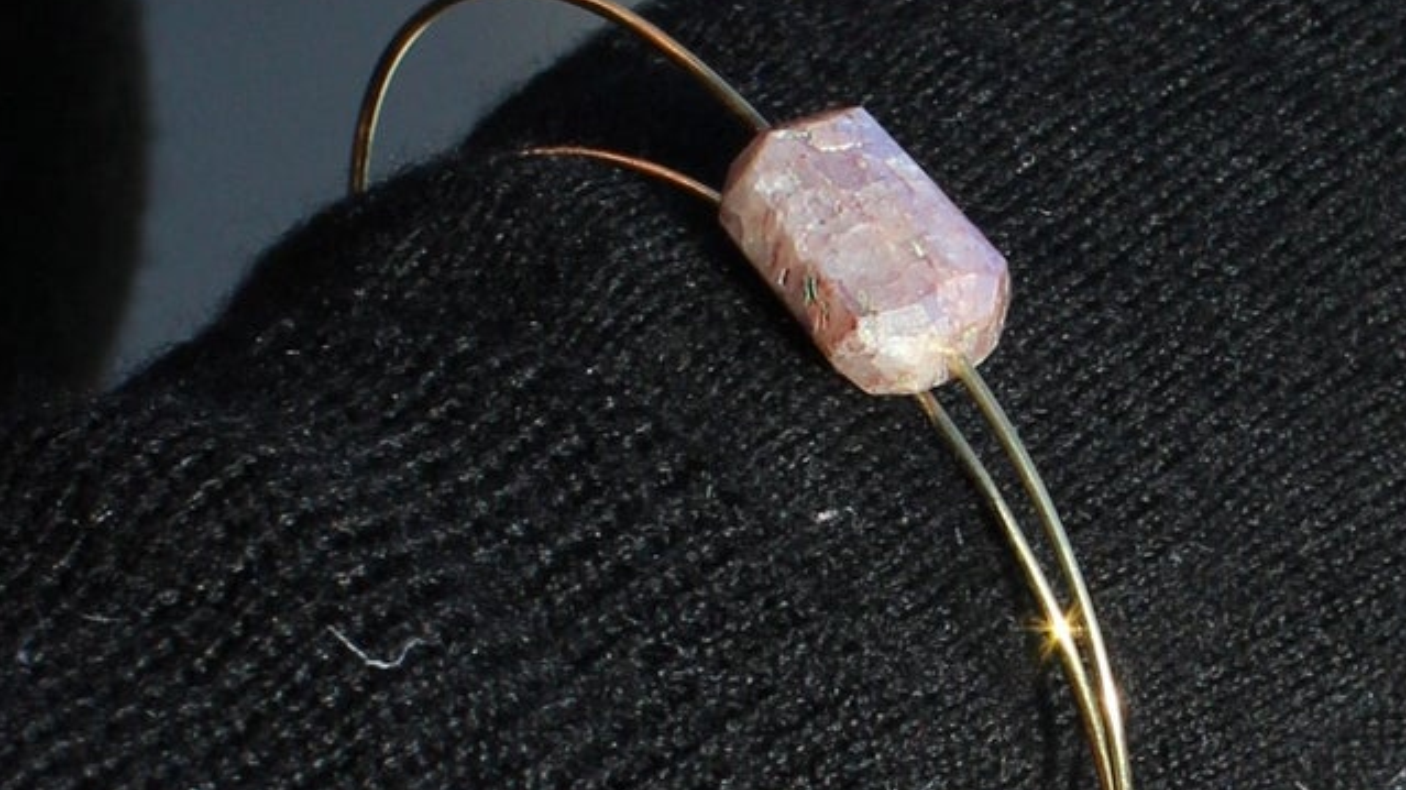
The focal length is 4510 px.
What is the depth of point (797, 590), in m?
0.218
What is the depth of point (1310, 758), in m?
0.234
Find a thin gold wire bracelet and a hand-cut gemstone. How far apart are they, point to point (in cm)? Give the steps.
Thin gold wire bracelet: at (1017, 540), depth ≈ 22.2 cm
Hand-cut gemstone: at (868, 249), depth ≈ 21.9 cm
Gap across the image ≈ 1.6 cm
Depth gap = 22.2 - 21.9 = 0.3 cm
Distance = √(gap across the image² + depth gap²) = √(1.6² + 0.3²) = 1.6 cm
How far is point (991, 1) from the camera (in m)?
0.237
